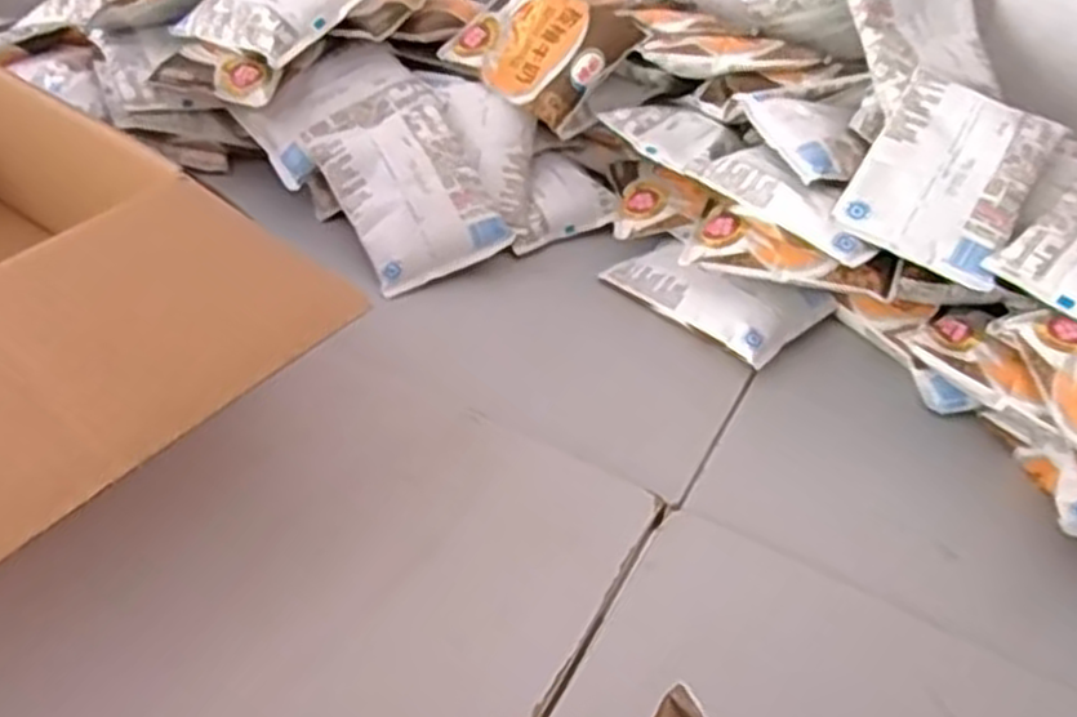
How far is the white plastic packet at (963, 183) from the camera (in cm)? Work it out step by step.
Edge pixels: (982, 94), (905, 260)
Actual span ≈ 10.8 cm
Apparent span = √((982 - 905)² + (260 - 94)²) = 183 px
Focal length ≈ 970 px
Depth = focal length · actual span / apparent span = 970 · 10.8 / 183 = 57.2 cm
